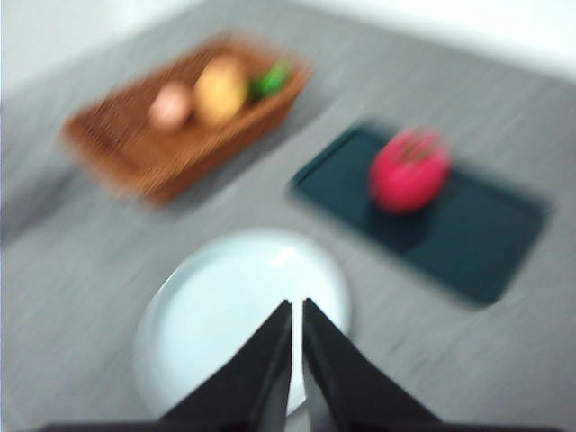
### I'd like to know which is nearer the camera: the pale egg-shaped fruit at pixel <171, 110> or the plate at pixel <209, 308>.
the plate

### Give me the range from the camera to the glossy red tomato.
41.9 cm

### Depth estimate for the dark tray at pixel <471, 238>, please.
43.3 cm

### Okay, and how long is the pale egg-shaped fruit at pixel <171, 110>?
7.7 cm

